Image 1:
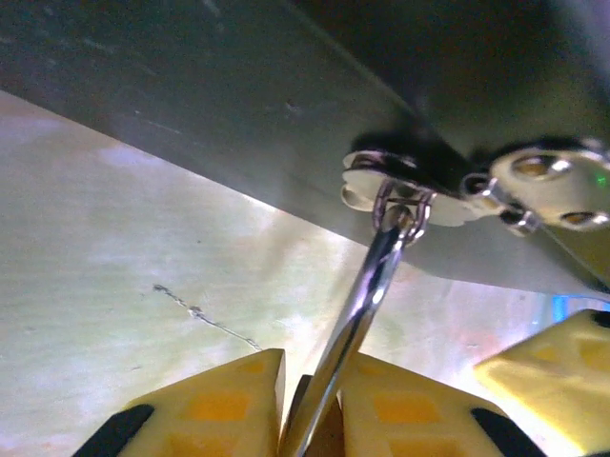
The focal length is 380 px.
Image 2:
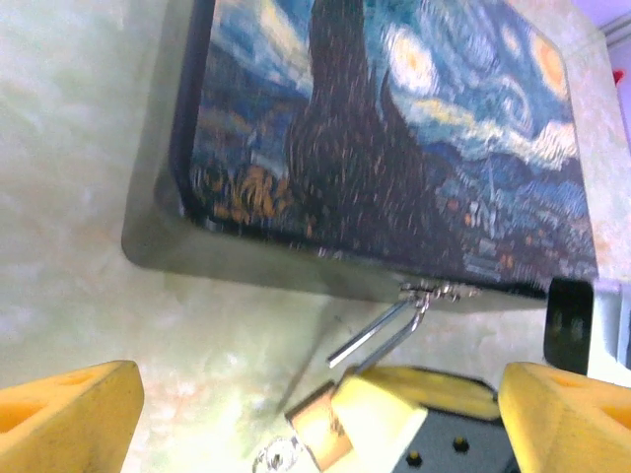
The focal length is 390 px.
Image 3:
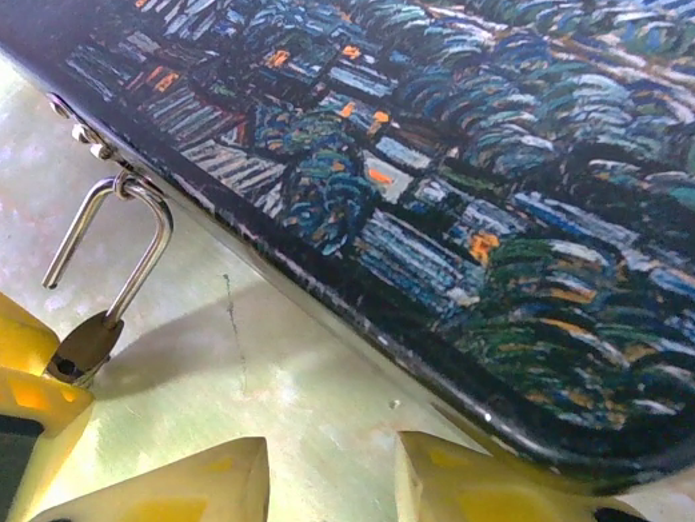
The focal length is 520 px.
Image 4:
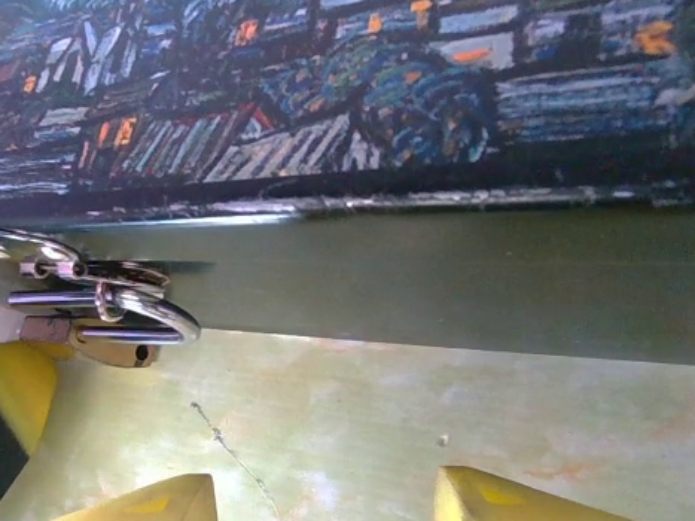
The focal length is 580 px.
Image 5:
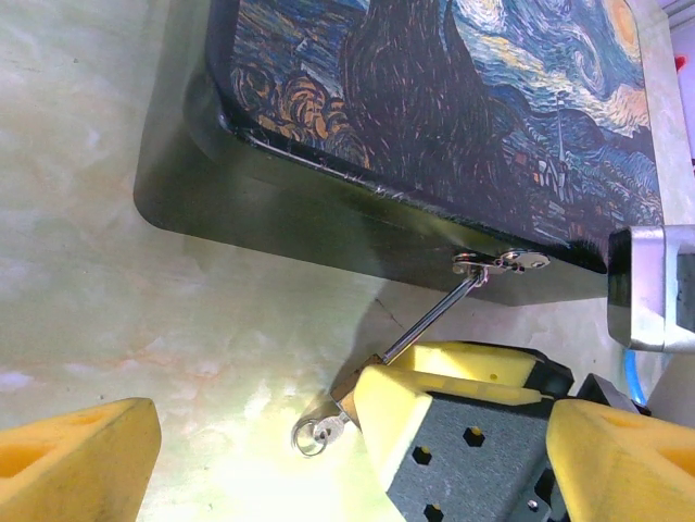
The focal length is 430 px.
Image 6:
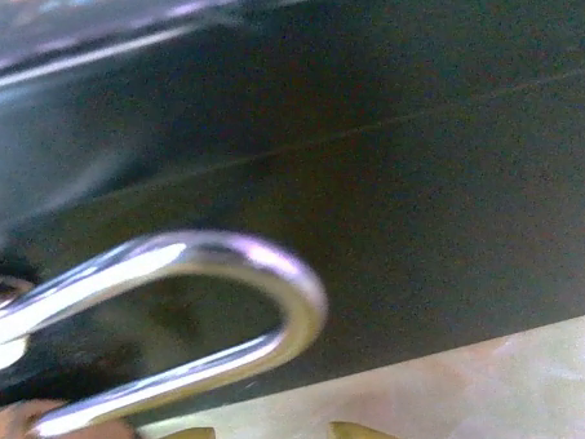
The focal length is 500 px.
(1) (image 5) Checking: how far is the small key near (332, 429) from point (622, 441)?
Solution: The distance is about 133 mm.
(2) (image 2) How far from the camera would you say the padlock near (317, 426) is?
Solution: Maybe 170 mm.
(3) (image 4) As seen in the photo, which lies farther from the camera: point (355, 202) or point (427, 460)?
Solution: Point (427, 460) is the more distant one.
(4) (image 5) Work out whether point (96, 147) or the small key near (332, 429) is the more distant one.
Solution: My answer is the small key near (332, 429).
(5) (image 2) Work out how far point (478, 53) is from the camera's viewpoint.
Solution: It's roughly 196 mm from the lens.
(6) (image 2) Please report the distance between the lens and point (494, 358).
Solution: Estimated at 291 mm.
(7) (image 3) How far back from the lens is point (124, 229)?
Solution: Approximately 205 mm.
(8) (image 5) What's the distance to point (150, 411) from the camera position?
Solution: It's about 91 mm away.
